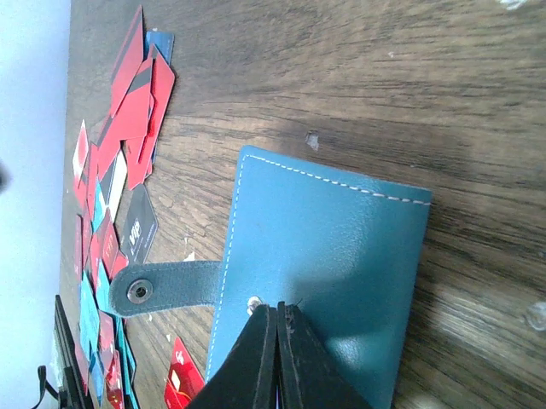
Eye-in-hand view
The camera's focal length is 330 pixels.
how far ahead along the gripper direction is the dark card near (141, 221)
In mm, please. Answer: approximately 149 mm
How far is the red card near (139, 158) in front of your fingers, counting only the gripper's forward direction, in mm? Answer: approximately 168 mm
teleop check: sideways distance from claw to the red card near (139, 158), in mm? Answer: left by 103 mm
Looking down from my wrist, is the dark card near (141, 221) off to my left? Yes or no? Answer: yes
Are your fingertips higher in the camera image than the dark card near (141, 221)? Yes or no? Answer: no
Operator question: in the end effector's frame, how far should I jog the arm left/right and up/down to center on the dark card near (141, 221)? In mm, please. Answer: left by 102 mm, down by 47 mm
